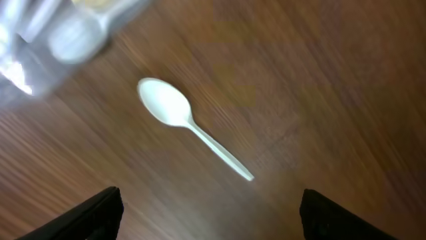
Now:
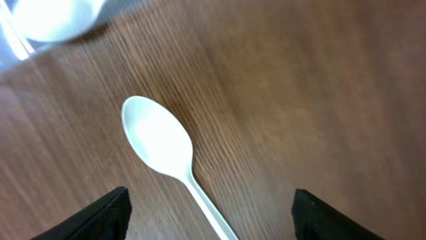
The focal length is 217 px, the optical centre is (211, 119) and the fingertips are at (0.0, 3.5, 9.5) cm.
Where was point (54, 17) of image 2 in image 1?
[79, 44]
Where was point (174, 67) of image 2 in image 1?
[162, 54]
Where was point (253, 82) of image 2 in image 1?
[218, 51]
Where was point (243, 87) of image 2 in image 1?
[211, 56]
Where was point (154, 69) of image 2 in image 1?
[150, 59]
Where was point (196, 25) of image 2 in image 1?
[170, 23]
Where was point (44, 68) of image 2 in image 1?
[80, 79]
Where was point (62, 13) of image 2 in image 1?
[83, 39]
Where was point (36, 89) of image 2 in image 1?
[77, 94]
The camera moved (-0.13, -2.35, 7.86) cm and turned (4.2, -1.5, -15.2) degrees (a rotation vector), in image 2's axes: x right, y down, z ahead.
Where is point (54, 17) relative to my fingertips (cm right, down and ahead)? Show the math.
Match in image 1: (79, 44)
Lens distortion: small
Corrected for the turn = (79, 44) rotated by (-4.2, 1.5, 15.2) degrees = (111, 32)
Shift in x = 111 - 54 = 57 px
Pixels from centre = 111 - 211 = -100 px
Depth = (focal length × move right - pixels from centre × move ahead) / shift = (217 × (-0.13) - (-100) × 7.86) / 57 = (-28.21 - (-786)) / 57 = 757.79 / 57 = 13.3 cm
Right of the camera = (x - centre x) × depth / focal length = (54 - 211) × 13.3 / 217 = -9.6 cm
Down from the camera = (y - centre y) × depth / focal length = (17 - 119) × 13.3 / 217 = -6.3 cm
Offset = (right, down, depth) - fingertips = (-9.6, -6.3, 13.3) - (0.0, 3.5, 9.5) = (-9.6, -9.8, 3.8) cm
Is that point where the fingertips would close? no
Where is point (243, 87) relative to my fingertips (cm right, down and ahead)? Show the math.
Match in image 1: (211, 56)
Lens distortion: small
Corrected for the turn = (211, 56) rotated by (-4.2, 1.5, 15.2) degrees = (231, 76)
Shift in x = 231 - 243 = -12 px
Pixels from centre = 231 - 211 = 20 px
Depth = (focal length × move right - pixels from centre × move ahead) / shift = (217 × (-0.13) - 20 × 7.86) / (-12) = (-28.21 - 157.2) / (-12) = -185.41 / (-12) = 15.5 cm
Right of the camera = (x - centre x) × depth / focal length = (243 - 211) × 15.5 / 217 = 2.3 cm
Down from the camera = (y - centre y) × depth / focal length = (87 - 119) × 15.5 / 217 = -2.3 cm
Offset = (right, down, depth) - fingertips = (2.3, -2.3, 15.5) - (0.0, 3.5, 9.5) = (2.3, -5.8, 6.0) cm
Is that point where the fingertips would close? no
